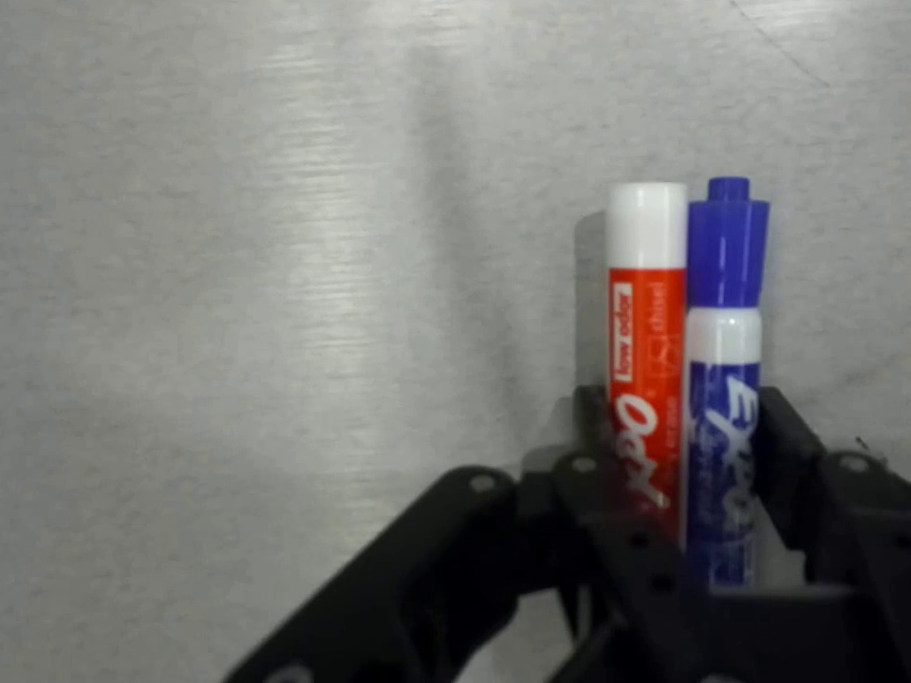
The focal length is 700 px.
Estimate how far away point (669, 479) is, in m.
0.156
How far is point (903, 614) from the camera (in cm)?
8.3
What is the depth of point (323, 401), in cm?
18.2
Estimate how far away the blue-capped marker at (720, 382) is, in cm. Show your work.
Physical size: about 1.6 cm
Edges: (686, 382), (758, 384)
Size in pixels = sqrt((758 - 686)^2 + (384 - 382)^2) = 72 px
Distance = focal length * physical size / size in pixels = 700 * 1.6 / 72 = 15.6 cm
